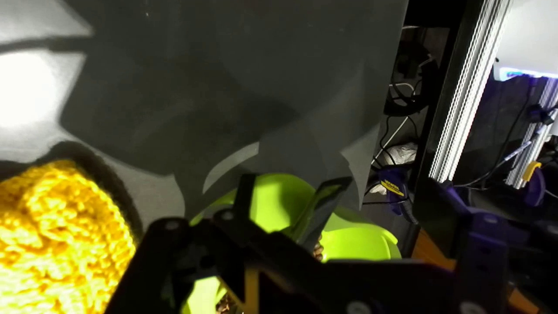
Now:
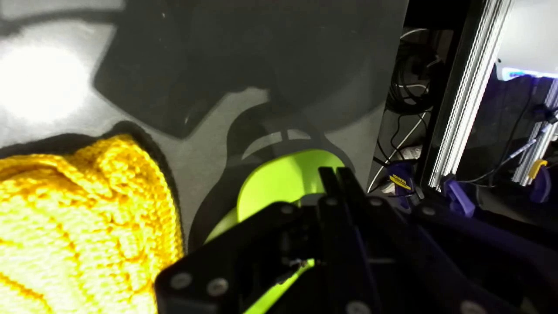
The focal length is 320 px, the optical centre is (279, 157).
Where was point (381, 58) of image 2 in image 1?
[379, 59]
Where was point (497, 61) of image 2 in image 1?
[495, 60]
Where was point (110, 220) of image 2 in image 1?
[45, 275]
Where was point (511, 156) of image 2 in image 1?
[505, 159]
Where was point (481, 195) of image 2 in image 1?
[473, 197]
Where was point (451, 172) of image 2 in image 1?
[448, 178]
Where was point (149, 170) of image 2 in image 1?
[99, 204]
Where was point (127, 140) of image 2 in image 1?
[65, 168]
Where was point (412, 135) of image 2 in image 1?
[398, 134]
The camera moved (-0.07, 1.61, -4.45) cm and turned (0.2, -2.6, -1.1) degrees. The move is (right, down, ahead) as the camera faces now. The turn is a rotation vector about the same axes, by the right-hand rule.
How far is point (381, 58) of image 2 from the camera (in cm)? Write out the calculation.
In image 1: (379, 59)
Lens distortion: small
Without the rotation = (379, 59) rotated by (-0.2, 2.6, 1.1) degrees = (397, 61)
Disparity in x = 397 - 381 = 16 px
Pixels from centre = 397 - 279 = 118 px
Depth = (focal length × move right - pixels from centre × move ahead) / disparity = (320 × (-0.07) - 118 × (-4.45)) / 16 = (-22.4 - (-525.1)) / 16 = 502.7 / 16 = 31.4 cm
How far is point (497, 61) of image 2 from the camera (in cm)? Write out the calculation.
In image 1: (495, 60)
Lens distortion: small
Without the rotation = (495, 60) rotated by (-0.2, 2.6, 1.1) degrees = (518, 62)
Disparity in x = 518 - 497 = 21 px
Pixels from centre = 518 - 279 = 239 px
Depth = (focal length × move right - pixels from centre × move ahead) / disparity = (320 × (-0.07) - 239 × (-4.45)) / 21 = (-22.4 - (-1063.55)) / 21 = 1041.15 / 21 = 49.6 cm
